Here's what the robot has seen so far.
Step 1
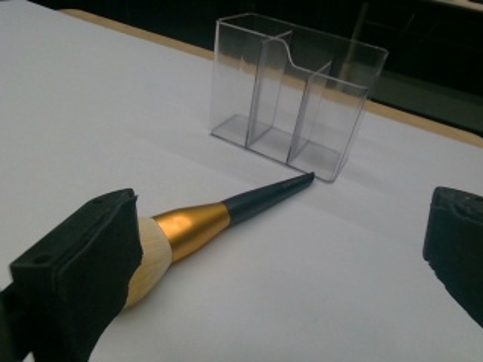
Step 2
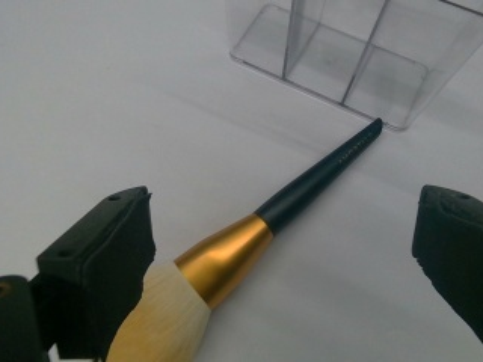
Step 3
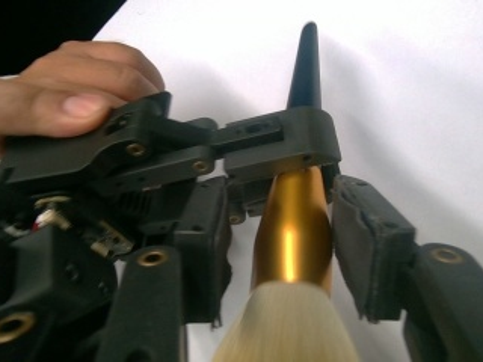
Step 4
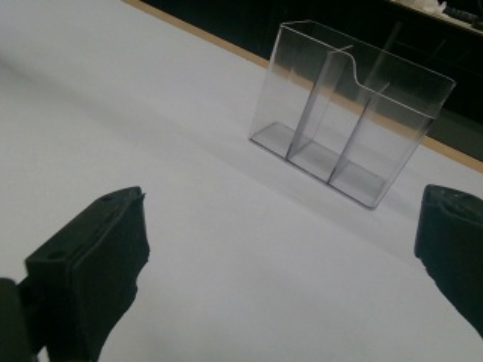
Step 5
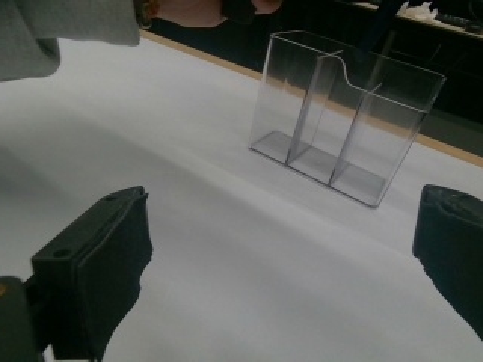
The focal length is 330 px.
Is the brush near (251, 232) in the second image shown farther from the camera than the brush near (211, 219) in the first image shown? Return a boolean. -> false
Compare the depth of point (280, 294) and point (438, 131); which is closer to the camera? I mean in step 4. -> point (280, 294)
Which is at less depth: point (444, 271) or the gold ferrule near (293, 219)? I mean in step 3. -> point (444, 271)
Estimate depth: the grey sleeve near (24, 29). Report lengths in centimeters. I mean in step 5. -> approximately 18.2 cm
